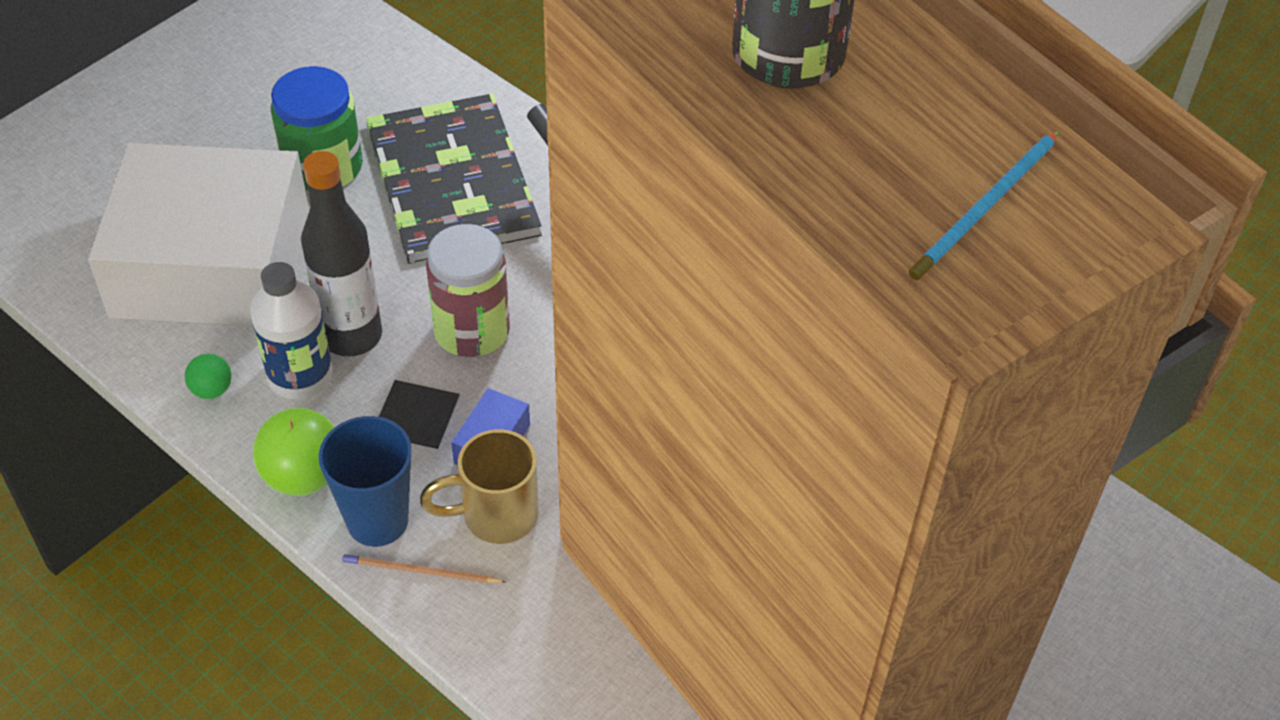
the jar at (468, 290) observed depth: 1.54 m
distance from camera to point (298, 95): 1.68 m
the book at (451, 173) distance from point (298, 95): 0.17 m
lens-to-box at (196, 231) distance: 1.59 m
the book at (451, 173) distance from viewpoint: 1.75 m
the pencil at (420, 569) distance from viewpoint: 1.46 m
